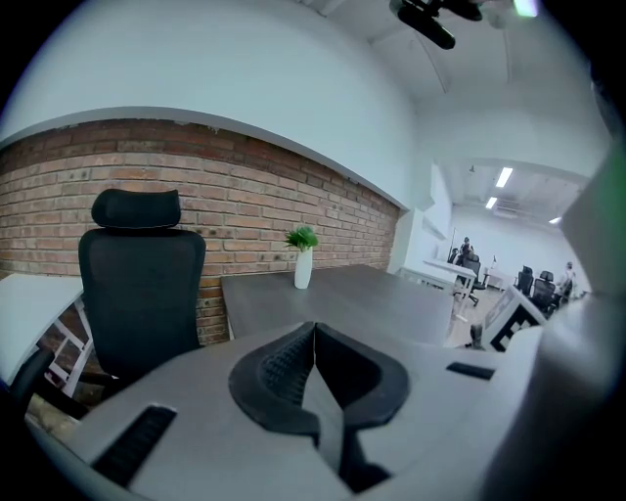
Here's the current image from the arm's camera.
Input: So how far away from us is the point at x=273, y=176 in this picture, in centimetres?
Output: Somewhere near 70.9 centimetres.
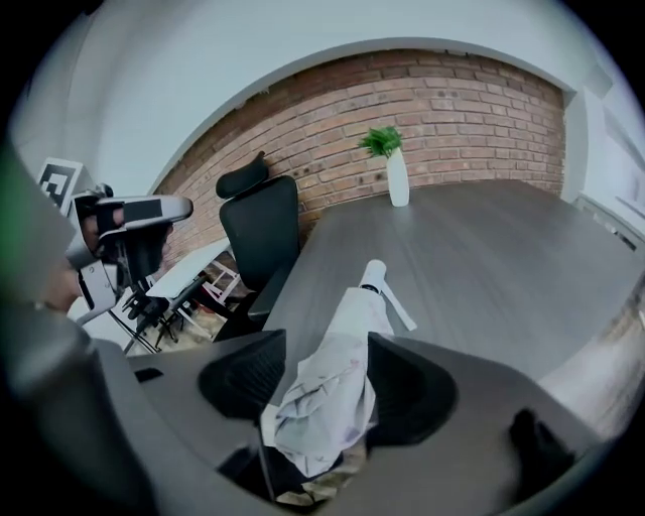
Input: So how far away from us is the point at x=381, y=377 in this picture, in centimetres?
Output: Somewhere near 7.0 centimetres.
